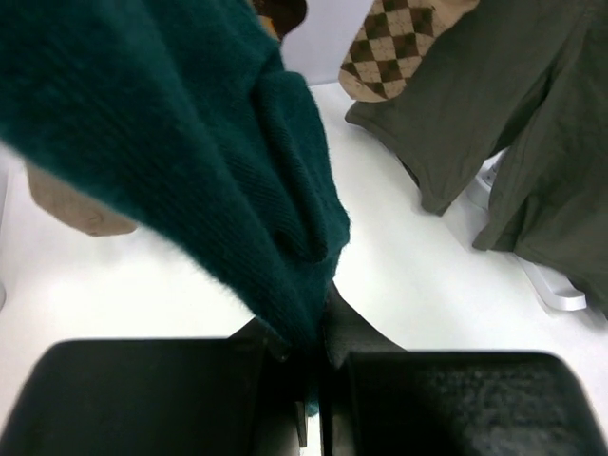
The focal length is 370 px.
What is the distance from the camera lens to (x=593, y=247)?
1.179 feet

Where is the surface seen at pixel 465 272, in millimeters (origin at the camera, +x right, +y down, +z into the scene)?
(184, 51, 437)

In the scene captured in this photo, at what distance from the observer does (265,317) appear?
0.230ft

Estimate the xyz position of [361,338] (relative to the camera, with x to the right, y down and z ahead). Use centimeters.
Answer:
(1.1, 2.4, 8.0)

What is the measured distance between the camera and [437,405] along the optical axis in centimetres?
3.0

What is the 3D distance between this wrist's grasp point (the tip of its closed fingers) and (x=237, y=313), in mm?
259

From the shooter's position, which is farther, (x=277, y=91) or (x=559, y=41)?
(x=559, y=41)

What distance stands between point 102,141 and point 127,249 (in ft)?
1.367

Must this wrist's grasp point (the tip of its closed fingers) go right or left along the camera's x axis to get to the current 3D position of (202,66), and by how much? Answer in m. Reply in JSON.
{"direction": "left", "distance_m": 0.021}

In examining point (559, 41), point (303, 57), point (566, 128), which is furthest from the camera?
point (303, 57)

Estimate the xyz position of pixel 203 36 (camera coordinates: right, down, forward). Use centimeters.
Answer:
(-2.0, -3.6, 6.9)

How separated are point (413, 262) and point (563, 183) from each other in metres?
0.177

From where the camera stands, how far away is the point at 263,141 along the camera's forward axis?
80 mm

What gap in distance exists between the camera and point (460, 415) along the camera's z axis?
0.030 metres

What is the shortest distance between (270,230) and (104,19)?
44mm

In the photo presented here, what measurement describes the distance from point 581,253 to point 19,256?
1.970ft

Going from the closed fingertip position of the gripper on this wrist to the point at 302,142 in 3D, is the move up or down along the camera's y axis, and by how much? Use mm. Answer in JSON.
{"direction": "up", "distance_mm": 40}

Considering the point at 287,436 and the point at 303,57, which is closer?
the point at 287,436

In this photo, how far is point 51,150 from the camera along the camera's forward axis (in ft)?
0.155

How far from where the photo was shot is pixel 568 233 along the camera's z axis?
14.46 inches

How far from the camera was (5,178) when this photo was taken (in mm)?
471

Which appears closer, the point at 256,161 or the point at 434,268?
the point at 256,161

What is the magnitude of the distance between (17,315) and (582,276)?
0.587m

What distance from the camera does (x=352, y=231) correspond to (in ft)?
1.515

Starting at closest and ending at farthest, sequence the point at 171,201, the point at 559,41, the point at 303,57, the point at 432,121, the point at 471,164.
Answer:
the point at 171,201
the point at 559,41
the point at 471,164
the point at 432,121
the point at 303,57

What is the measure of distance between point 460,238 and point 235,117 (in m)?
0.443

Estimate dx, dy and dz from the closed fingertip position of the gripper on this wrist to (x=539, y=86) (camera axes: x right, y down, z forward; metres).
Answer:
(0.212, -0.150, 0.190)
